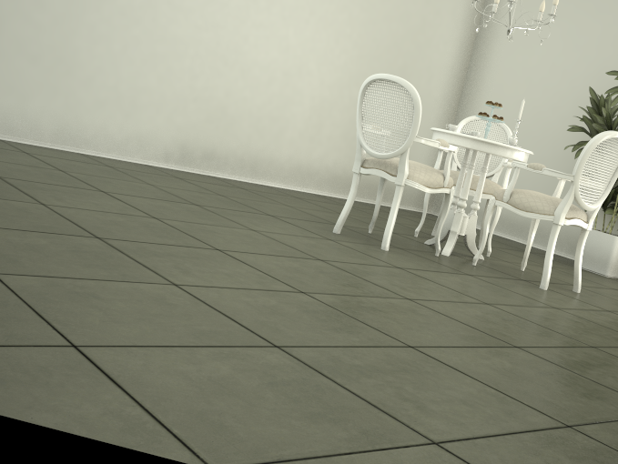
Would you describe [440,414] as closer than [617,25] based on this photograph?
Yes

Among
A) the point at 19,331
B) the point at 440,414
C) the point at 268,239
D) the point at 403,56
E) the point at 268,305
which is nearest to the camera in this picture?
the point at 19,331

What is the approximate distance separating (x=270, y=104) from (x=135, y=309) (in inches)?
200

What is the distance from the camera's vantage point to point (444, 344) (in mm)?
2884

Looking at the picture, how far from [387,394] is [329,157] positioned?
5.81 metres

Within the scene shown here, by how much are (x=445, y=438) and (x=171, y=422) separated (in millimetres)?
674

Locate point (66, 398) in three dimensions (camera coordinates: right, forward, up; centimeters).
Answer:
(-48, 164, -33)

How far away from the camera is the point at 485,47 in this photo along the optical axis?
864 cm

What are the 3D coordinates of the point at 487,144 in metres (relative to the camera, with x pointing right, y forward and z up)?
(1.18, 5.28, 0.58)

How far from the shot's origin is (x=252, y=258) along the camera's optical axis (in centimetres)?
361

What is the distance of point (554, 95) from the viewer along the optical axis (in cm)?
794

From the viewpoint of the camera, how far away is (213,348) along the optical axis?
7.17 feet

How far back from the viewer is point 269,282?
3.20 m

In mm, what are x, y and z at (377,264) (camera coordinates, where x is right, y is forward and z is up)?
(368, 4344, -172)

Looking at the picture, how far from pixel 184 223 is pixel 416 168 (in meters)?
1.65

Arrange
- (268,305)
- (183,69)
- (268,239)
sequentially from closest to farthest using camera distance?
(268,305) → (268,239) → (183,69)

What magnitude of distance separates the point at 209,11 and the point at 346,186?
2.37 m

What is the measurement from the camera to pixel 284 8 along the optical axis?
706 cm

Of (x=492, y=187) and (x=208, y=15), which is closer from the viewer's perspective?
(x=492, y=187)

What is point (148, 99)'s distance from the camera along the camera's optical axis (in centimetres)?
648

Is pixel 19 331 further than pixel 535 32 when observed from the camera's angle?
No

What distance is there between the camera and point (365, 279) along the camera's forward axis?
3785mm

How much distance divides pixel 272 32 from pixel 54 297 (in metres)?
5.17
